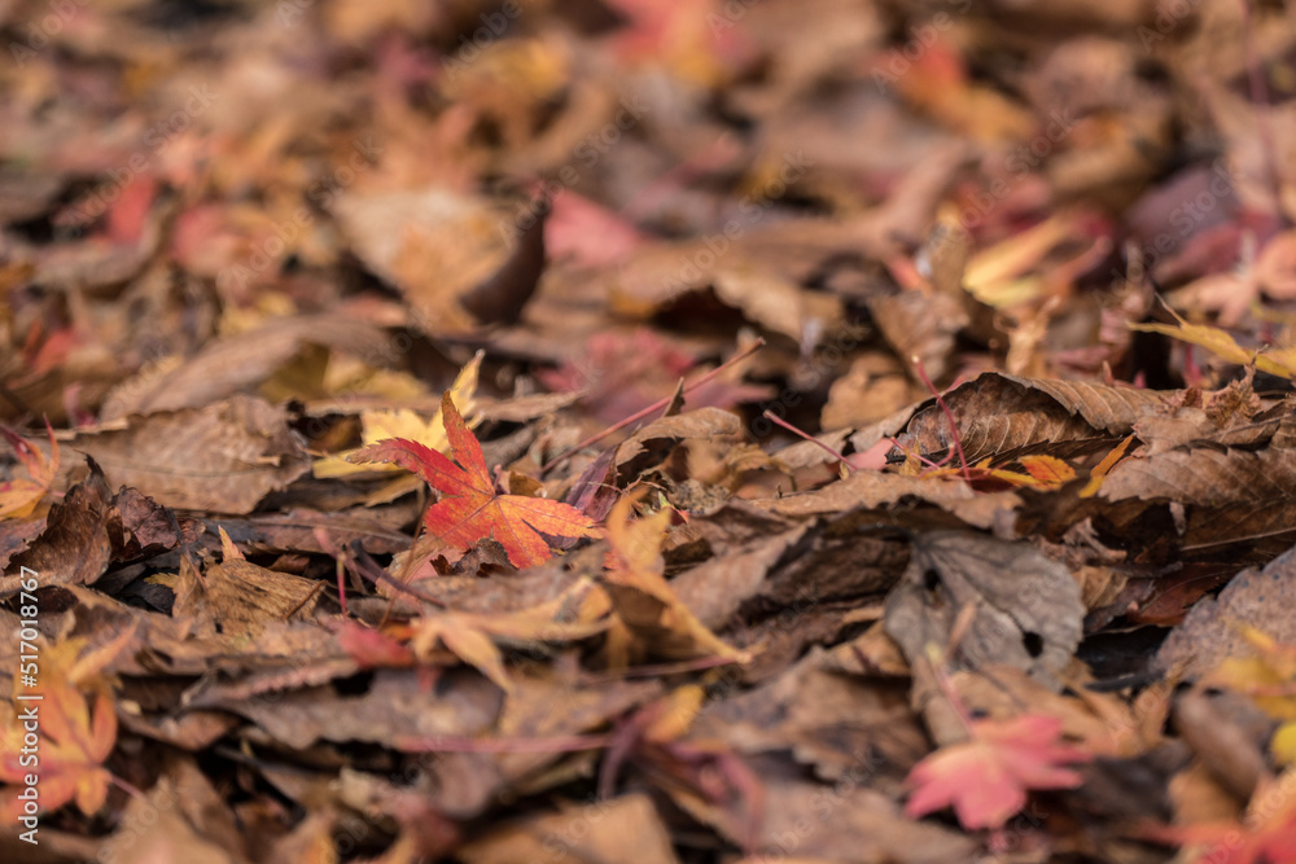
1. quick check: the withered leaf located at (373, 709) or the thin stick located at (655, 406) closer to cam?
The withered leaf.
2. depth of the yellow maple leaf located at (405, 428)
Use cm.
About 31.7 centimeters.
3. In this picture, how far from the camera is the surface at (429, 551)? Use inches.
About 11.6 inches.
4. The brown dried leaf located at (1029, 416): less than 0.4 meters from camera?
Yep.
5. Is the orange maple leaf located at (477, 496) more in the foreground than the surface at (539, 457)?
Yep.
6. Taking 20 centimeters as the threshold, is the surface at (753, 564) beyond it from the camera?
Yep.
